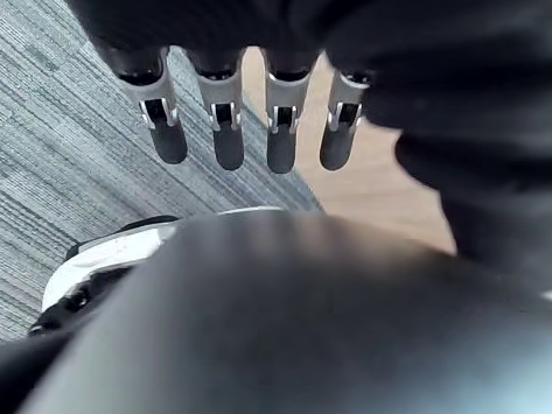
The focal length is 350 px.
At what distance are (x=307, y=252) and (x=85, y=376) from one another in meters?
0.06

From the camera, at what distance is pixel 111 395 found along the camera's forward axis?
6.9cm

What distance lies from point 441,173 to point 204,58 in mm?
78

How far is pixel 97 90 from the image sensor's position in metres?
0.57

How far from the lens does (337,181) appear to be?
59.1 cm

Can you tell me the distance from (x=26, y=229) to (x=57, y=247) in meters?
0.05

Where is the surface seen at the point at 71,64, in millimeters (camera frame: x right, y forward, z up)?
(-313, 557, 217)

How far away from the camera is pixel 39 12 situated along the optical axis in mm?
539

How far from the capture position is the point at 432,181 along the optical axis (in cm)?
8.6

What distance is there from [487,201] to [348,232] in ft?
0.13

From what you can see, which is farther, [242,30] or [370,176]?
[370,176]

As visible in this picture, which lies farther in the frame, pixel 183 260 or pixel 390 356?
pixel 183 260

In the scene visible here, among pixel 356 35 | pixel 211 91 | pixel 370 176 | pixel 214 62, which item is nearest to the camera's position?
pixel 356 35

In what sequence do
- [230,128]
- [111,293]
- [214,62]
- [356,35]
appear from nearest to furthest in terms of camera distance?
[356,35]
[214,62]
[230,128]
[111,293]

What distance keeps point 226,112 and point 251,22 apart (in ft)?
0.30

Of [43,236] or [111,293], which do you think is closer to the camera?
[111,293]

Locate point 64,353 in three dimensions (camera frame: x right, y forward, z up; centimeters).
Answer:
(-5.1, 8.3, -3.5)

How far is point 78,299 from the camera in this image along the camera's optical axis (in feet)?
0.67

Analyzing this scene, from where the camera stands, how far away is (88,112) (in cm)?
56.6

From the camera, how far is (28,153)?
20.87 inches

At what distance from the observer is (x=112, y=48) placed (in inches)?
3.29

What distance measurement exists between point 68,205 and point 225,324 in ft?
1.95

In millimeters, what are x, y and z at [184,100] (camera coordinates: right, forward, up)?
(-158, 632, 184)
